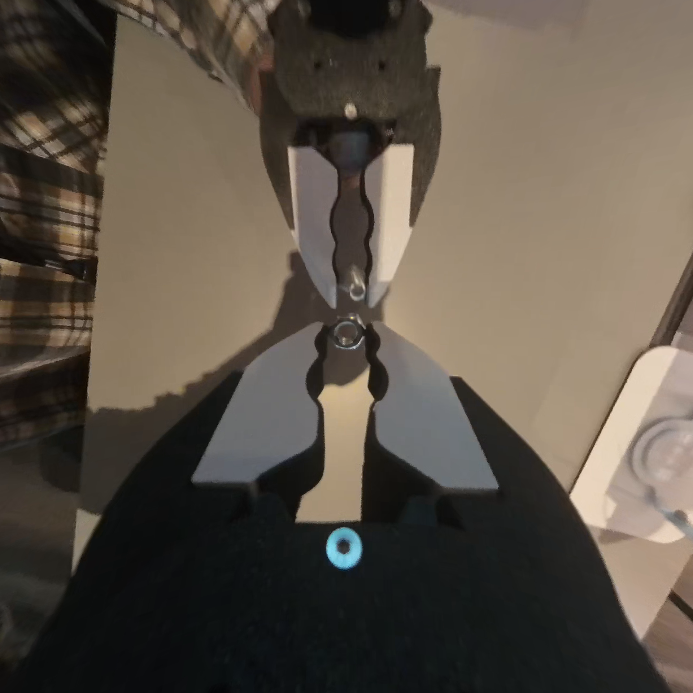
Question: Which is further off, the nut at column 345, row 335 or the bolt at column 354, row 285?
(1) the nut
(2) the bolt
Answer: (2)

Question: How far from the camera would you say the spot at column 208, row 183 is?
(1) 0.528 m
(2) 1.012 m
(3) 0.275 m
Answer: (3)

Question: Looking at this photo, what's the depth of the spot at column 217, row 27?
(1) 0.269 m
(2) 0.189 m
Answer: (2)

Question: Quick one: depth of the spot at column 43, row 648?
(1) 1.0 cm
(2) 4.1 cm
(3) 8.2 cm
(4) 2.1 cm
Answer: (2)

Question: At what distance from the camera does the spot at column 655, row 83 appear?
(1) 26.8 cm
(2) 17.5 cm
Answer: (1)

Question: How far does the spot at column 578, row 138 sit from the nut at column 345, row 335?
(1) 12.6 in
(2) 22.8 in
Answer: (1)

